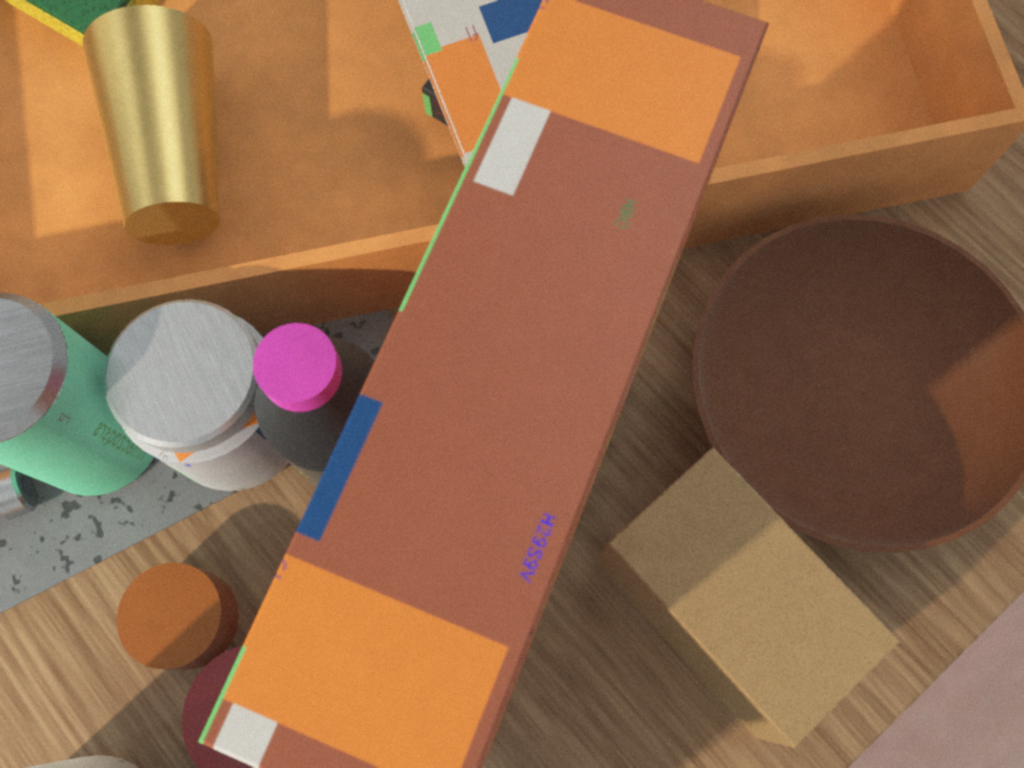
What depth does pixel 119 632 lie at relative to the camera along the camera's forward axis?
18.38 inches

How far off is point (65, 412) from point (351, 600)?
0.27 metres

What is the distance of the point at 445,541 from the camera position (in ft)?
0.68

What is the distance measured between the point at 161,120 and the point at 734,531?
34.3 cm

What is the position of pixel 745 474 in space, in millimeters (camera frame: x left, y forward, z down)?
(-114, 492, 44)

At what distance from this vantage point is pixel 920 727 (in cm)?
74.8

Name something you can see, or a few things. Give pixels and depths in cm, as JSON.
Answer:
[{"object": "cylinder", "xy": [177, 617], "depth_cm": 46.8}, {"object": "box", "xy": [746, 602], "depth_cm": 42.9}]

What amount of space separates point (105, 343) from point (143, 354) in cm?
8.2

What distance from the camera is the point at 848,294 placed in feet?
1.75

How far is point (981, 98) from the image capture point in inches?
20.33

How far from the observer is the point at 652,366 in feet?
1.75

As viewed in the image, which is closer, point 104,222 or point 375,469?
point 375,469

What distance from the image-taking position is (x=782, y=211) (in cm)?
53.1

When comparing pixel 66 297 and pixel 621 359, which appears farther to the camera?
pixel 66 297

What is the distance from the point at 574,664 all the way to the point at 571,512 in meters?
0.30

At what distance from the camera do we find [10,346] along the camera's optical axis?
1.342 feet

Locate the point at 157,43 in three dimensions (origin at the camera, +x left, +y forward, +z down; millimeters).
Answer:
(181, 514, -174)

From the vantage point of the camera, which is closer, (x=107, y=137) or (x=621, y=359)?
(x=621, y=359)
